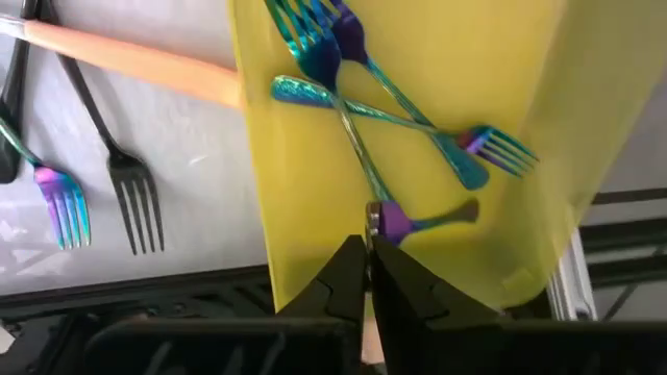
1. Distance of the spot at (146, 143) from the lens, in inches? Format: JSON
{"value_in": 8.1}
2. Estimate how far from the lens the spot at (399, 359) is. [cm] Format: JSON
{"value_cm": 7.2}
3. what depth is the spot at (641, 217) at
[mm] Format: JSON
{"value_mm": 312}
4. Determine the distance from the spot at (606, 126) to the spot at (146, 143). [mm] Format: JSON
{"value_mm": 260}
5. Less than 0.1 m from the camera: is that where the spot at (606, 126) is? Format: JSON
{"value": false}
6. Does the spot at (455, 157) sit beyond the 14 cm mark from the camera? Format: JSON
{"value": true}
